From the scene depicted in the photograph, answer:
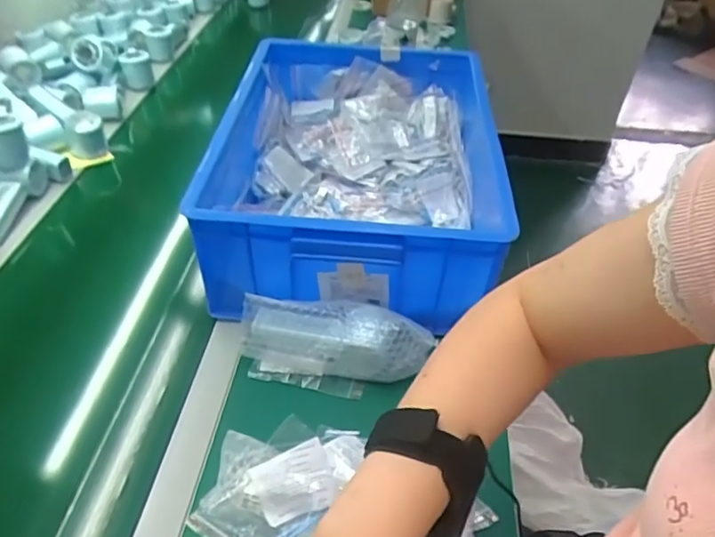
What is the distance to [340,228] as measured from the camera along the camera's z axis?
55.1 cm

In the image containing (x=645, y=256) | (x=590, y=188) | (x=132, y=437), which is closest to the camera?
(x=645, y=256)

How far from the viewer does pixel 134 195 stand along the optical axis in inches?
63.06

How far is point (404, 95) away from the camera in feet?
2.921

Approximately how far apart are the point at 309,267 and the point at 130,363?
0.363m

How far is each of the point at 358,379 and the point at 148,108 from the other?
770mm

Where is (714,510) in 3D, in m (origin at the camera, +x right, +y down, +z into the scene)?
(0.119, 0.081, 0.187)

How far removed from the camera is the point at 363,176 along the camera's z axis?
0.812 metres

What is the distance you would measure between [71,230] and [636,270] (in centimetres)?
88.5

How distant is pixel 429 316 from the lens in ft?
2.191

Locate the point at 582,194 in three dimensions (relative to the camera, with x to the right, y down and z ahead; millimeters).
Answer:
(917, -303, 2284)

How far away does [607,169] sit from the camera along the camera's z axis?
7.801 ft

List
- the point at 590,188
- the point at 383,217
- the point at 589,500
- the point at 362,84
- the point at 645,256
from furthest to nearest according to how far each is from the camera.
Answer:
the point at 590,188, the point at 589,500, the point at 362,84, the point at 383,217, the point at 645,256

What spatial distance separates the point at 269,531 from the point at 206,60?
48.73 inches

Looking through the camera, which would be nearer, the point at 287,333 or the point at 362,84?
the point at 287,333

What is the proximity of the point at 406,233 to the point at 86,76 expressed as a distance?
0.767m

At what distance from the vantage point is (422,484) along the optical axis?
0.962ft

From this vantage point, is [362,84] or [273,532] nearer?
[273,532]

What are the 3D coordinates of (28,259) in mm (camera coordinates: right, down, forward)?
(-514, -15, 873)

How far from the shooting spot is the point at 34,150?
82.3cm

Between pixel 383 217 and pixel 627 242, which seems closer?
pixel 627 242

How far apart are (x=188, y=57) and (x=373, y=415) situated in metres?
1.097

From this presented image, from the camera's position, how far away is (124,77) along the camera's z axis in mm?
1032
